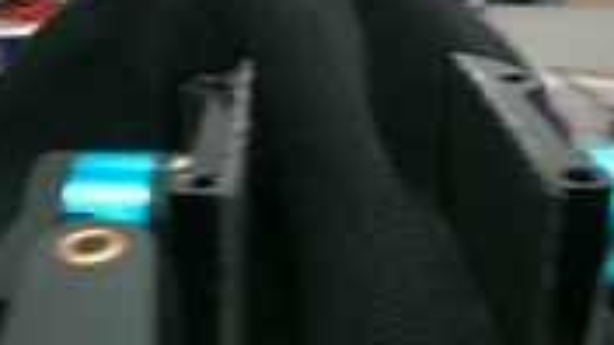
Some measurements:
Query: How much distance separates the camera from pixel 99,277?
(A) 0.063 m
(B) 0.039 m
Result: A
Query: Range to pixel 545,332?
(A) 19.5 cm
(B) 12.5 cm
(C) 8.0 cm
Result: C
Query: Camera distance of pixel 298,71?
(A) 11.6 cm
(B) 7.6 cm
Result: A
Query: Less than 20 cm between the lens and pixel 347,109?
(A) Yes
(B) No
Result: A
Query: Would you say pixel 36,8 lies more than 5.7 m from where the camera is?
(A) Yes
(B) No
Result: B
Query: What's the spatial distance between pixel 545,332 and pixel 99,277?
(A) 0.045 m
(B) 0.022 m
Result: A
